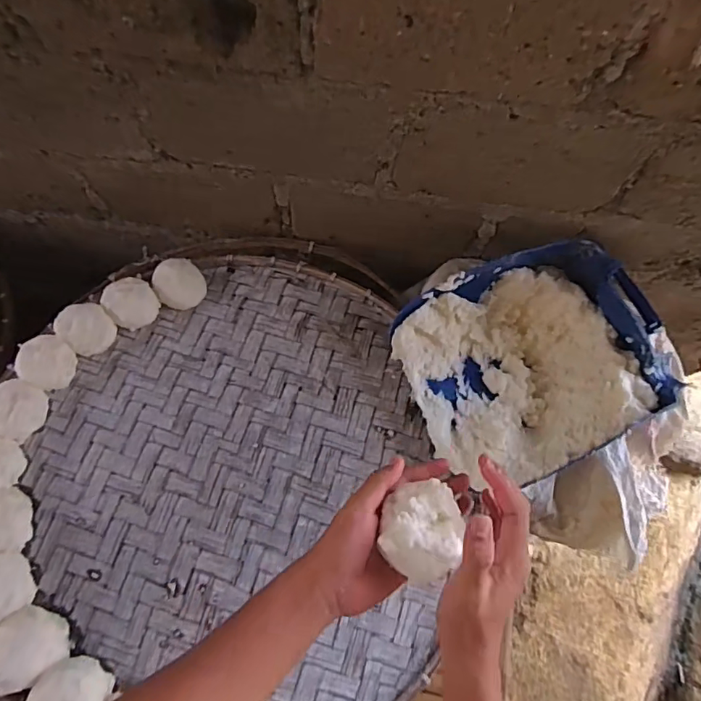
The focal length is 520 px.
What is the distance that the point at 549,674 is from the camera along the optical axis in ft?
4.02

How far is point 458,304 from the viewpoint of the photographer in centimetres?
78.0

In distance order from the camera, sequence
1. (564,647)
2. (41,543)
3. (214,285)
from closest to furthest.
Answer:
(41,543), (214,285), (564,647)

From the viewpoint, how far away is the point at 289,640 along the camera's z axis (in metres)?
0.42

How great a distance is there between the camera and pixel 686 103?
54.8 cm

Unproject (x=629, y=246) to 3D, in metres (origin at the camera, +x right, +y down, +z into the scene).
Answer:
(0.428, -0.162, 0.804)

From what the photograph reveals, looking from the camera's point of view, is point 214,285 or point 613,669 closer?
point 214,285

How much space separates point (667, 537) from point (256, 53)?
146.3 cm

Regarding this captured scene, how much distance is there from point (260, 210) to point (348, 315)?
0.22 metres

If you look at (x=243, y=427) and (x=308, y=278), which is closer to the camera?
(x=243, y=427)

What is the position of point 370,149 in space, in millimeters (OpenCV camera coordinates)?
(24, -261, 660)

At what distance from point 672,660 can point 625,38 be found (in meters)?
1.46

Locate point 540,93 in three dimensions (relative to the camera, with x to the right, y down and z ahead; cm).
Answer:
(20.3, -27.8, 55.3)

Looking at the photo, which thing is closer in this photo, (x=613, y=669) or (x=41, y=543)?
(x=41, y=543)

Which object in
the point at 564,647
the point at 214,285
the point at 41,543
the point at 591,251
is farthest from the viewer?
the point at 564,647

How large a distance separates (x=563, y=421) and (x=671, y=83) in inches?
16.91

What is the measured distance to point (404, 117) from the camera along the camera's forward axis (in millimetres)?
602

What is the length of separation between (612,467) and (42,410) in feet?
2.69

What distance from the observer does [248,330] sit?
0.82 m

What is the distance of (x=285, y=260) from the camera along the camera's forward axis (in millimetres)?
890

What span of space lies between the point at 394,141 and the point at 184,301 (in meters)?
0.42

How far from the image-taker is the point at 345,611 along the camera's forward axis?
17.55 inches

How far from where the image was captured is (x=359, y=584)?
1.472ft
